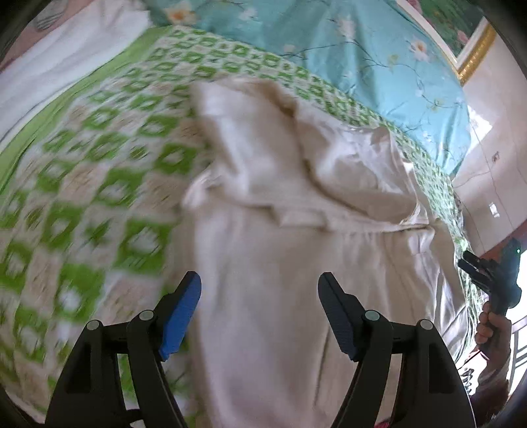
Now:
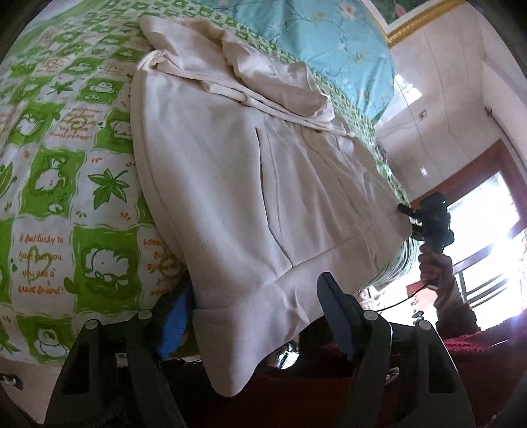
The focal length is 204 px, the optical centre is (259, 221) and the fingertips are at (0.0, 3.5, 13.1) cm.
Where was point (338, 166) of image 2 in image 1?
[414, 285]
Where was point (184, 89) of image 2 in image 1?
[250, 227]
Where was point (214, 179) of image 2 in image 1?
[269, 378]
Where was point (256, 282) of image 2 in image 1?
out of view
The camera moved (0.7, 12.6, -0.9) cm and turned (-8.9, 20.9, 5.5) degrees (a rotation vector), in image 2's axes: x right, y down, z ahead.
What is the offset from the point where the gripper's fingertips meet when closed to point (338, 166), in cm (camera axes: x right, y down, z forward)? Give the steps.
Match in image 1: (414, 285)
Lens distortion: too large to triangulate
Depth ≈ 30.6 cm
Right of the camera ≈ 12.8 cm
Down from the camera ≈ -8.9 cm
From the fingertips = (right, down, depth) - fingertips = (12.8, -8.9, 30.6) - (0.0, 3.5, 13.1) = (12.8, -12.4, 17.5) cm
If I closed now, would that point be between the fingertips? no
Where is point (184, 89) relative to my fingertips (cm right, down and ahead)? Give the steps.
Match in image 1: (250, 227)
Lens distortion: too large to triangulate
Depth ≈ 17.0 cm
Right of the camera ≈ -7.8 cm
Down from the camera ≈ -13.8 cm
From the fingertips = (right, down, depth) - fingertips = (-7.8, -13.8, 17.0) - (0.0, 3.5, 13.1) = (-7.8, -17.3, 3.9) cm
If I closed now, would that point be between the fingertips? no
